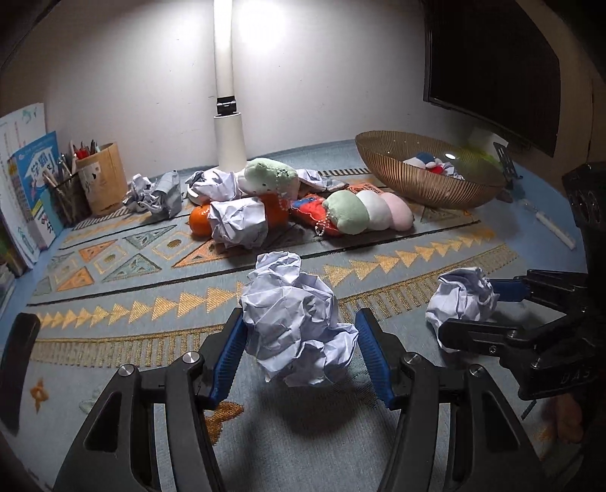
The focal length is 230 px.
From the lens, the point at 115,153 is about 29.0 cm away.
In this image, the depth of the point at 266,196 is roughly 23.1 cm.
Of the point at 470,154 and the point at 263,261, the shallower in depth is the point at 263,261.
The point at 166,171 has a depth from the camera of 39.6 cm.
Taking depth into account, the point at 263,261 and the point at 333,270 are 10.1 cm apart.
Measured in 3D, the distance from the point at 166,171 to the point at 429,194 is 46.6 cm.
The distance separating the point at 266,196 and the point at 470,154 is roughly 41.7 cm.
Between the point at 429,194 and the point at 333,270, the object deeper in the scene is the point at 429,194.
